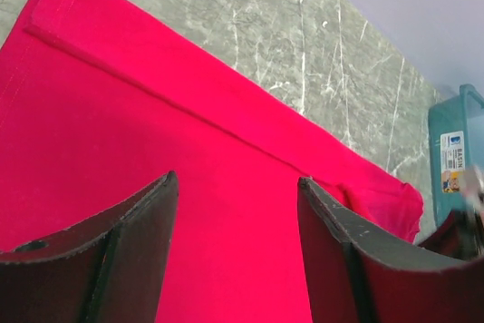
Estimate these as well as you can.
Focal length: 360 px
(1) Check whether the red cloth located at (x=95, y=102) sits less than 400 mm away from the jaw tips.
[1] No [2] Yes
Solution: 2
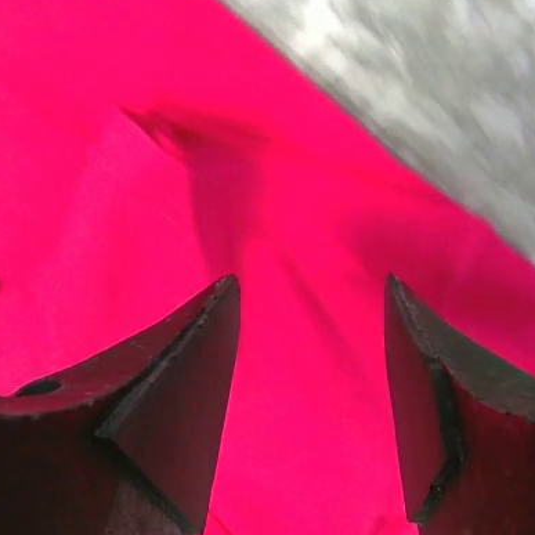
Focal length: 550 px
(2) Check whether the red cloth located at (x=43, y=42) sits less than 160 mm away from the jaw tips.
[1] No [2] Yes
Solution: 2
